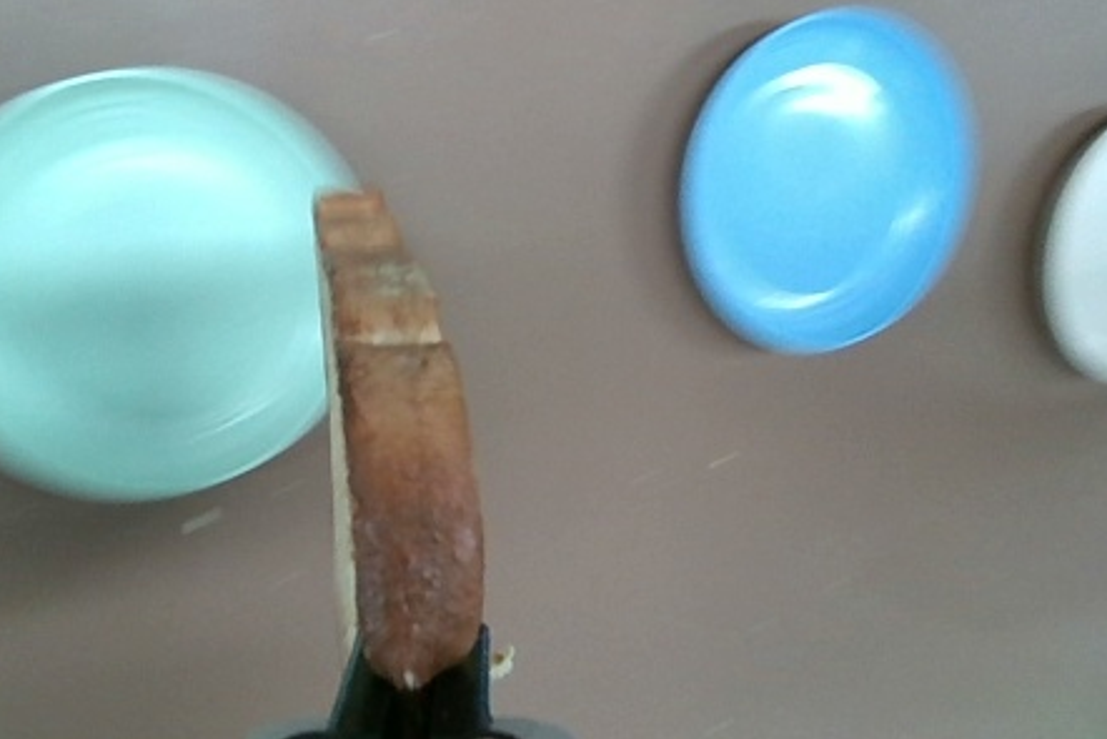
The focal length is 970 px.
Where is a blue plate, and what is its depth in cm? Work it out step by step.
Location: (830, 176)
Endpoints: (827, 11), (827, 351)
Size in the image = 351 - 11 = 340 px
True size ≈ 19.9 cm
Depth = focal length × true size / size in the image = 970 × 19.9 / 340 = 56.8 cm
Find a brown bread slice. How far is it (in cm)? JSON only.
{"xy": [409, 452], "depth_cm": 13.7}
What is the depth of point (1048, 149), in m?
0.644
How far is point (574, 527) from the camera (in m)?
0.580
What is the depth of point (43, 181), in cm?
43.4
